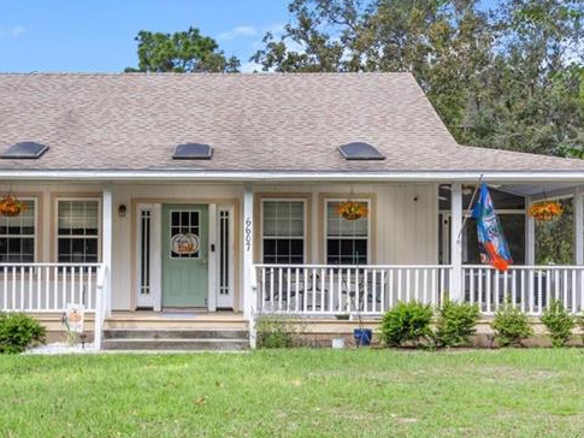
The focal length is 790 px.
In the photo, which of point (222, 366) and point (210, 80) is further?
point (210, 80)

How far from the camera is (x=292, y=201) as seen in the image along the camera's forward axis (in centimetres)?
1460

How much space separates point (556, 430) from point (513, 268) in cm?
681

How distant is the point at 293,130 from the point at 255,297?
13.2ft

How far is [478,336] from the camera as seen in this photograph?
1301 cm

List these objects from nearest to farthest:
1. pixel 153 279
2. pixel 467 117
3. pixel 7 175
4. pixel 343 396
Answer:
pixel 343 396 → pixel 7 175 → pixel 153 279 → pixel 467 117

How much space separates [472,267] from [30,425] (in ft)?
28.4

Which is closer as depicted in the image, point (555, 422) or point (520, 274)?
point (555, 422)

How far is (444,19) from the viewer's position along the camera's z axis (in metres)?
31.6

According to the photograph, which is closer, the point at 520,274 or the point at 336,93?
the point at 520,274

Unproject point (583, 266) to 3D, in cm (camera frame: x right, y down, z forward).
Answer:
(465, 79, 1356)

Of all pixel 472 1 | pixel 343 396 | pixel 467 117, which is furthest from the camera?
pixel 472 1

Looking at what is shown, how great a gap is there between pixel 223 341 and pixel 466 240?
586 cm

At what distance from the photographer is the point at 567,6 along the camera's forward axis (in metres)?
10.3

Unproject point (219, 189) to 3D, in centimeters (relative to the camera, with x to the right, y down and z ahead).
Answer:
(-134, -54, 1446)

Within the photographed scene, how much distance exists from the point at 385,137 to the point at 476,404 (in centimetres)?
802

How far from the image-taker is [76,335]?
1225 cm

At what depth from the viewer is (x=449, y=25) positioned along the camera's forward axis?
31433mm

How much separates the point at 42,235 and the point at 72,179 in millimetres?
1889

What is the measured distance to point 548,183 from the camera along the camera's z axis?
569 inches

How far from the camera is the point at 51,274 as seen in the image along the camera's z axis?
13.4 m

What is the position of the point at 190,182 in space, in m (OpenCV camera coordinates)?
(-1.79, -0.64, 13.84)

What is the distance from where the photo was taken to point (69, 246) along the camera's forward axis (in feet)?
46.3
